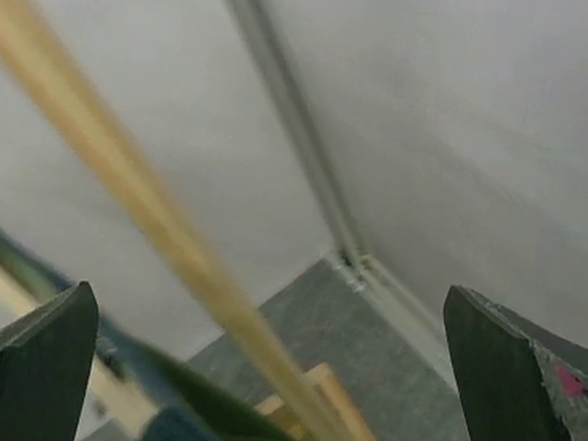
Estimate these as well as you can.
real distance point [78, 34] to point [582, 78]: 38 centimetres.
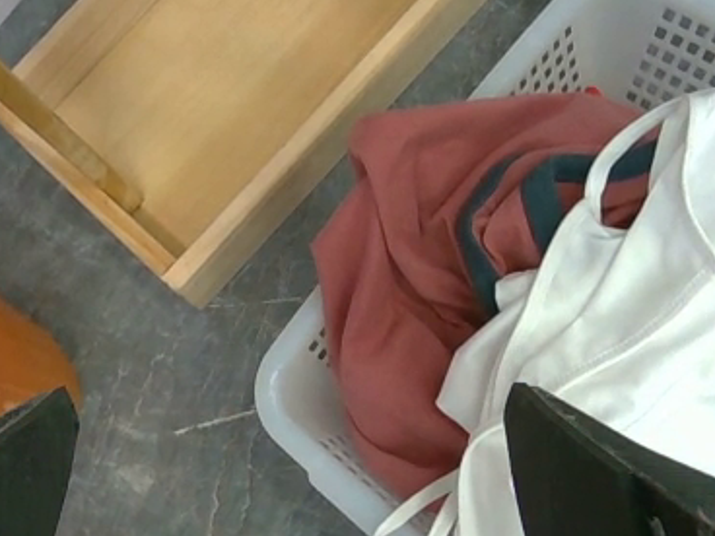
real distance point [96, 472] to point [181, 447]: 7 centimetres.
